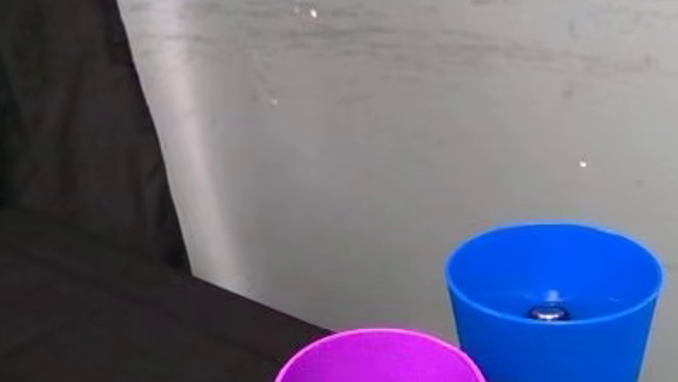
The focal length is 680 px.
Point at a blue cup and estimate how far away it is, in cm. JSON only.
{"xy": [553, 298], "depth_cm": 23.6}
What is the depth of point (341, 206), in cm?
88.4
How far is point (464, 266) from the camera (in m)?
0.223
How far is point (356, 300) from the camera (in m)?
0.938
